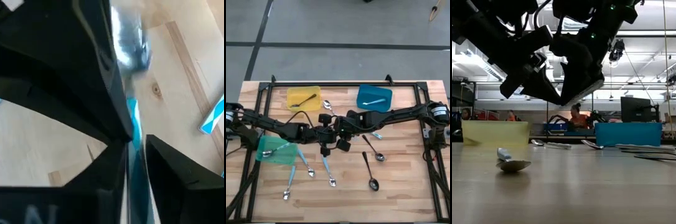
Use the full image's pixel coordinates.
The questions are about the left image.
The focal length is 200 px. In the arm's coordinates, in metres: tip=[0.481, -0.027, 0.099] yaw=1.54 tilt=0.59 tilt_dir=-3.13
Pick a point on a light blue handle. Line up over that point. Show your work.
Light blue handle: pixel (134, 127)
Spot straight below the gripper: (133, 151)
Offset right in the image: about -0.002 m
Offset up in the image: about 0.010 m
Image right, in the arm's axes = (cos(yaw), sin(yaw)) = (cos(1.54), sin(1.54)) = (0.031, 1.000)
Image up, in the arm's axes = (-sin(yaw), cos(yaw)) = (-1.000, 0.031)
Move = offset right * image right + offset up * image up = -0.002 * (0.031, 1.000) + 0.010 * (-1.000, 0.031) = (-0.010, -0.002) m
New position = tip + move = (0.481, -0.027) + (-0.010, -0.002) = (0.471, -0.029) m
Length of the move = sqrt((-0.010)^2 + (-0.002)^2) = 0.010 m
Lined up to begin with (within 0.02 m)? 0.010 < 0.02, so yes
